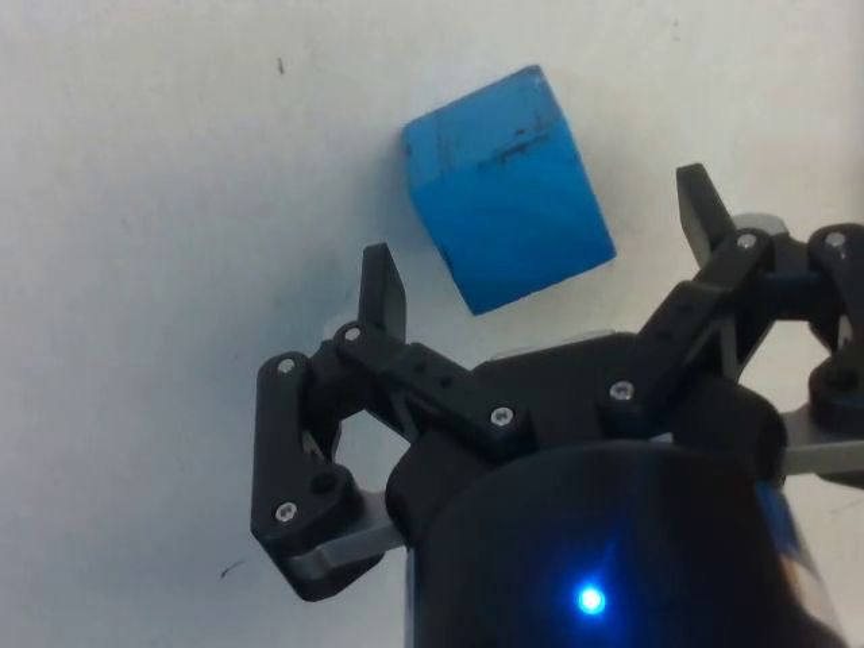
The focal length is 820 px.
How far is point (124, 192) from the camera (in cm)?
28.5
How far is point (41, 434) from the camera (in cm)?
34.6
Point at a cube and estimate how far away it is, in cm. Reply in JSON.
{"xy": [510, 188], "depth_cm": 23.3}
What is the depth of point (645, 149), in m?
0.286
